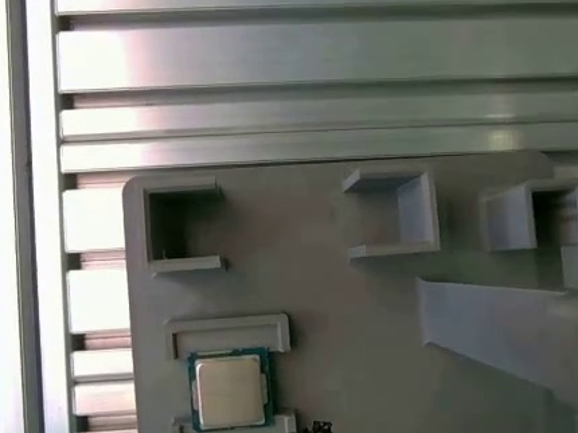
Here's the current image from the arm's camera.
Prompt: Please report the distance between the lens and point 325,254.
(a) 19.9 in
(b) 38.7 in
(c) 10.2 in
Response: c

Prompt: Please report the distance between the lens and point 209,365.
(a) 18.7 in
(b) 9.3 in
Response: b

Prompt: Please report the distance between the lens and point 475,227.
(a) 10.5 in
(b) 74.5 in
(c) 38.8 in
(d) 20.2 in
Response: a

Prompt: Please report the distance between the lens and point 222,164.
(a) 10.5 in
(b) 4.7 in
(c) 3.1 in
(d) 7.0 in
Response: a

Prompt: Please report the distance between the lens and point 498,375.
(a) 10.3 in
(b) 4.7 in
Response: a

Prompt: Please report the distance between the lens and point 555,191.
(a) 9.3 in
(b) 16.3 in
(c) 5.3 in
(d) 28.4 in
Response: a

